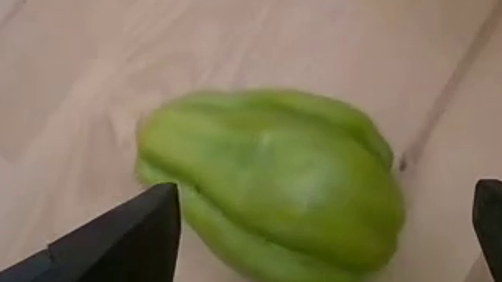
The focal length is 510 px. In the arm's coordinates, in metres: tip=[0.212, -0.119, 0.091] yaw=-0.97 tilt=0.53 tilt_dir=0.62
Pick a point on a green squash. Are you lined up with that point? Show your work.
Green squash: at (276, 192)
Spot straight below the gripper: (311, 210)
Gap right in the picture ≈ -0.010 m
Gap up in the picture ≈ 0.006 m
Picture right, in the arm's axes = (cos(yaw), sin(yaw)) = (cos(-0.97), sin(-0.97)) = (0.565, -0.825)
Picture up, in the arm's axes = (-sin(yaw), cos(yaw)) = (0.825, 0.565)
Move = gap right · picture right + gap up · picture up = -0.010 · (0.565, -0.825) + 0.006 · (0.825, 0.565) = (-0.001, 0.012) m
Target = tip + move = (0.212, -0.119) + (-0.001, 0.012) = (0.211, -0.107) m
Distance to move = √((-0.001)² + 0.012²) = 0.012 m
Lined up (within 0.02 m)? 0.012 < 0.02, so yes
